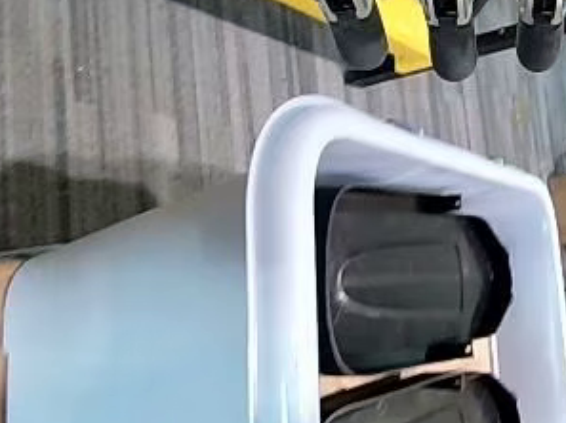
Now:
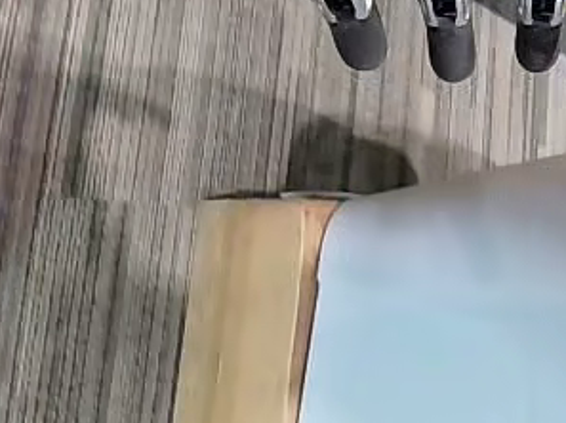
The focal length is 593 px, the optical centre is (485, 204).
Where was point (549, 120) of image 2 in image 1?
hidden
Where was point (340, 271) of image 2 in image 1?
[24, 340]
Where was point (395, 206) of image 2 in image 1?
[73, 258]
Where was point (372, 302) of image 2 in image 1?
[58, 365]
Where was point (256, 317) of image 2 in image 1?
out of view
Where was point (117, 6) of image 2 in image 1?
out of view
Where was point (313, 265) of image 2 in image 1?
out of view
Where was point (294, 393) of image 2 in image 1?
out of view
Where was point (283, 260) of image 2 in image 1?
out of view
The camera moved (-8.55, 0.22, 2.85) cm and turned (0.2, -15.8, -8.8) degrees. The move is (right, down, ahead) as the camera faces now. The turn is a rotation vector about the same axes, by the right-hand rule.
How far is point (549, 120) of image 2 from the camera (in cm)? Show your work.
In image 1: hidden, so can't triangulate
Depth by eye ≈ 98.8 cm
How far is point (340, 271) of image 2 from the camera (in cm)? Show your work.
In image 1: (24, 340)
Lens distortion: small
With the camera's turn undone = (24, 340) rotated by (-0.2, 15.8, 8.8) degrees = (232, 272)
Shift in x = 232 − 340 = -108 px
Pixels from centre = 232 − 485 = -253 px
Depth = (focal length × move right − pixels from centre × move ahead) ÷ shift = (593 × (-8.55) − (-253) × 2.85) ÷ (-108) = (-5070.15 − (-721.05)) ÷ (-108) = -4349.1 ÷ (-108) = 40.3 cm
